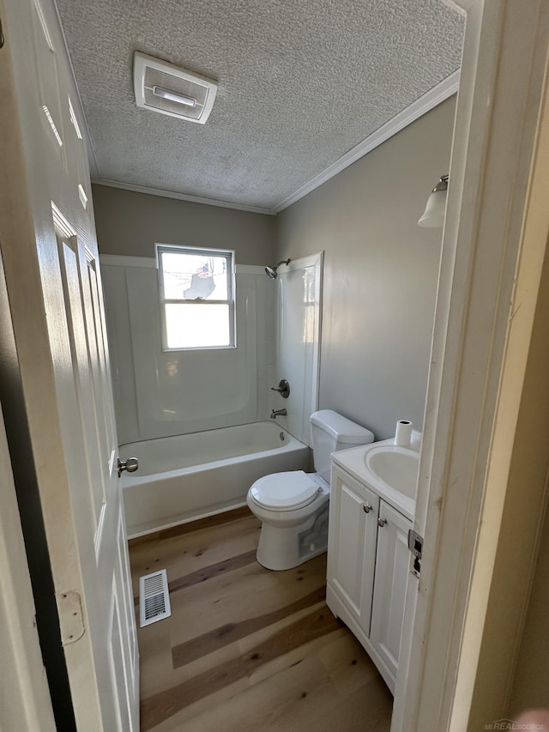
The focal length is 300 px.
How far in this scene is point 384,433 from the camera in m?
1.75

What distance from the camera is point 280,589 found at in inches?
64.9

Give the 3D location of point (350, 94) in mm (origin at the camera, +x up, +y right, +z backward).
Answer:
(1182, 331, -1293)

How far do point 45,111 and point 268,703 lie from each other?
1.89 m

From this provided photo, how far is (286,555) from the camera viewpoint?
1.77 metres

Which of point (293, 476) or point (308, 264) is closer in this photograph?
point (293, 476)

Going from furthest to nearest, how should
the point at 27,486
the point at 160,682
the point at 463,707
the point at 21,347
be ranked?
the point at 160,682 → the point at 463,707 → the point at 27,486 → the point at 21,347

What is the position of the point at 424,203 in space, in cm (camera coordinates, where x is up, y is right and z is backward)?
(78, 72, -144)

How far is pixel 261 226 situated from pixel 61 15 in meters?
1.93

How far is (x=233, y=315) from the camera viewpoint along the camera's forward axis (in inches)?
113

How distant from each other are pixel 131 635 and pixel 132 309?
211cm

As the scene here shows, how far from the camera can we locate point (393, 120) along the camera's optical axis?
1.46 m

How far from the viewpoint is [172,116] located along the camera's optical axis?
1431mm

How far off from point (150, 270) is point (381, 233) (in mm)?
1820

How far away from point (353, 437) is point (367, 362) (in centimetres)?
46

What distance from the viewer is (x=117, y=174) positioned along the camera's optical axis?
2098 mm

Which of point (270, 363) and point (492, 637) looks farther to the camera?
point (270, 363)

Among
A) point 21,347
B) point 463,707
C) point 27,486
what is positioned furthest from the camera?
point 463,707

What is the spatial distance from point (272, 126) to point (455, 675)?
6.94 ft

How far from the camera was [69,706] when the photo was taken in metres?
0.52

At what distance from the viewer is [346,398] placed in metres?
2.04

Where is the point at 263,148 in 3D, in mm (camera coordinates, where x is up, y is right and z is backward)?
(1275, -63, -1742)
